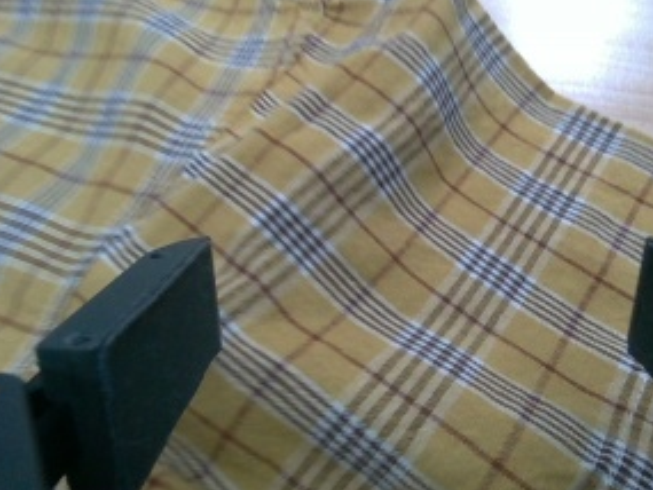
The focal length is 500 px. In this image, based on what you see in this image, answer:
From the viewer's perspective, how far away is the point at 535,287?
12.9 cm

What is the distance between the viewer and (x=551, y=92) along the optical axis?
0.162 metres

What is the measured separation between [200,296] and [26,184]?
0.108 m

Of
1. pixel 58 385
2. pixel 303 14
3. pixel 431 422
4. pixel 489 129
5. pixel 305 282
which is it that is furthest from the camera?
pixel 303 14

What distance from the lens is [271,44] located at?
189 mm

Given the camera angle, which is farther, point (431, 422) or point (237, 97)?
point (237, 97)

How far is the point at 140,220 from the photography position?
5.71 inches

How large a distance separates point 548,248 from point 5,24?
0.220 meters

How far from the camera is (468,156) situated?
0.501 ft

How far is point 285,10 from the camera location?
19.8cm

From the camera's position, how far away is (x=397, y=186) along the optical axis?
0.147m

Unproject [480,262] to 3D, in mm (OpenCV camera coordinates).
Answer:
(43, 5, 135)

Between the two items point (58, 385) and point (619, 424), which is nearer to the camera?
point (58, 385)

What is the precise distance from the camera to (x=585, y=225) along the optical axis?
13.6 cm

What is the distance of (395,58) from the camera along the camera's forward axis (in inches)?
6.00

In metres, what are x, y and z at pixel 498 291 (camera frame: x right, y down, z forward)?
(0.046, 0.013, 0.130)

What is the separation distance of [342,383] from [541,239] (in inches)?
2.75

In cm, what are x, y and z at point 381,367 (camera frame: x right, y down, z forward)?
(1.3, 2.9, 11.6)

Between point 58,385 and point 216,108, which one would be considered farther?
point 216,108

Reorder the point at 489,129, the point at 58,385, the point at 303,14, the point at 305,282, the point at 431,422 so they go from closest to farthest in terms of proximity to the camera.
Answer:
the point at 58,385 → the point at 431,422 → the point at 305,282 → the point at 489,129 → the point at 303,14

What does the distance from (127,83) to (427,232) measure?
0.121 metres

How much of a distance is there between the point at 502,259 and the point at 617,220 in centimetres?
3.7

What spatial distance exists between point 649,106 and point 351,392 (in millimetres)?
139
